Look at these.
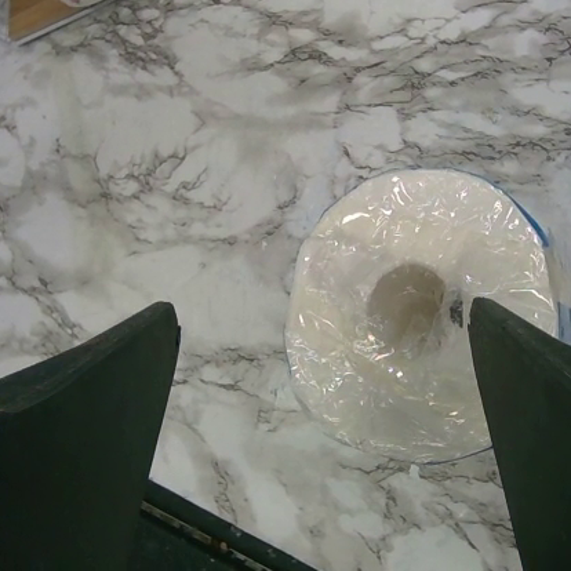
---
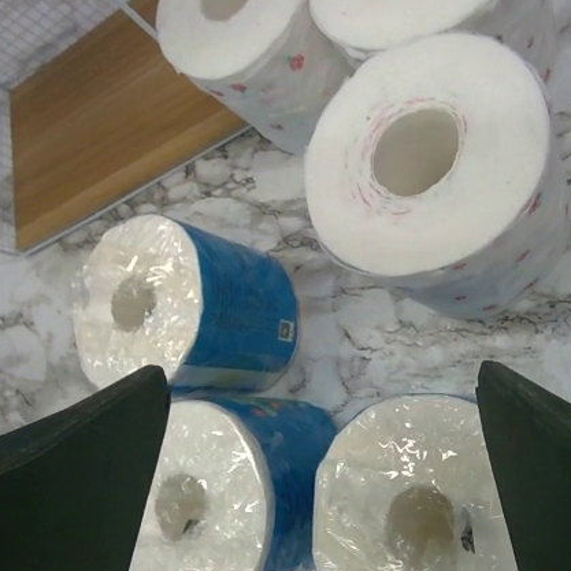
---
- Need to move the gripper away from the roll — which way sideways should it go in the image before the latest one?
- Left
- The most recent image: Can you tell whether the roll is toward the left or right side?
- Left
